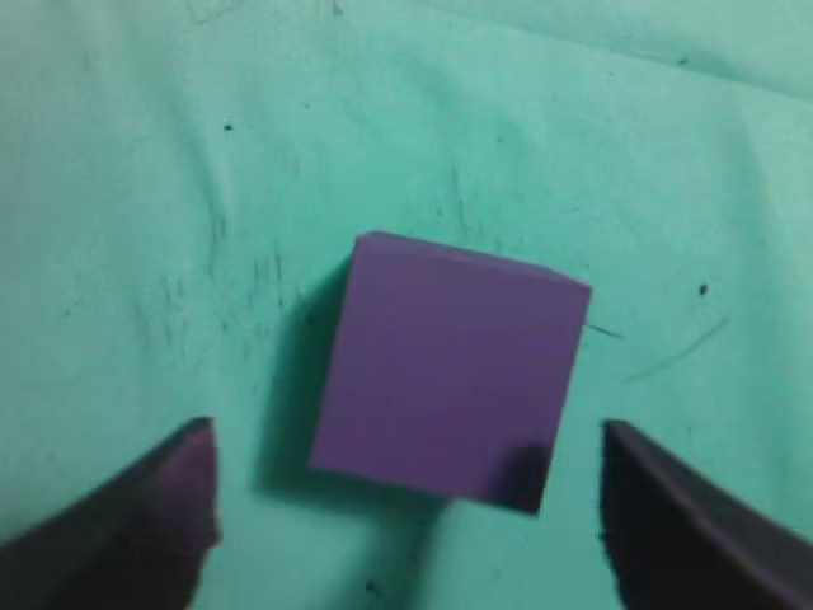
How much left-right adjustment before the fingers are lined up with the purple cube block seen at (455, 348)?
Right 12 millimeters.

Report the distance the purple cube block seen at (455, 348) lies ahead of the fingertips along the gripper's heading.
22 millimeters.

